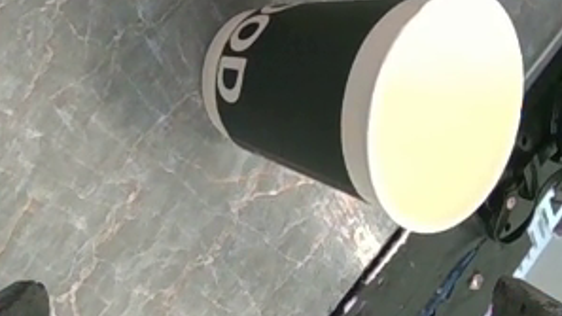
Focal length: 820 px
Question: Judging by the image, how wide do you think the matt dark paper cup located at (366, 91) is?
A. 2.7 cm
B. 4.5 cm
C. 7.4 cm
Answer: C

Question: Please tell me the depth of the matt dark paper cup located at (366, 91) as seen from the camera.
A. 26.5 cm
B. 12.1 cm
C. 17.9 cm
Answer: A

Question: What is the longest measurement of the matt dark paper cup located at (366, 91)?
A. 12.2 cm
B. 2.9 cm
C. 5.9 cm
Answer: A

